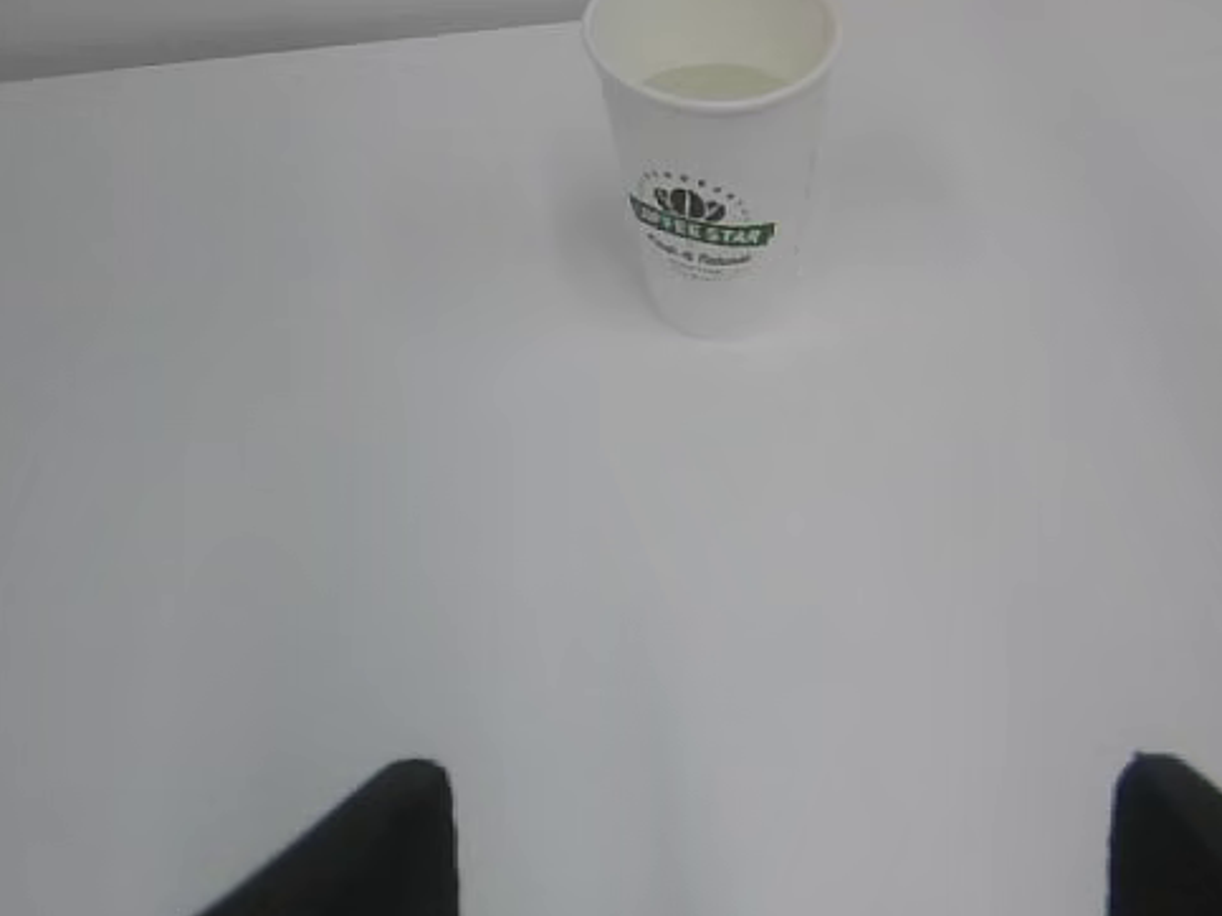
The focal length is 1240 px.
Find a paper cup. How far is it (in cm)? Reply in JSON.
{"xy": [712, 145], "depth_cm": 39.8}
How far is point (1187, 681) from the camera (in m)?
0.395
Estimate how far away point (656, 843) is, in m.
0.361
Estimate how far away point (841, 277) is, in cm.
50.9
